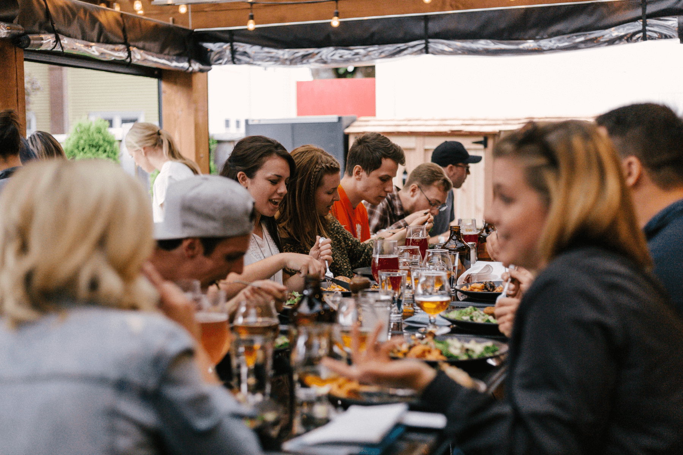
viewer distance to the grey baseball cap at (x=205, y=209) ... 2.1 m
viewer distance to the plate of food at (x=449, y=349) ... 2.1 m
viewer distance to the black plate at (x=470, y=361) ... 2.1 m
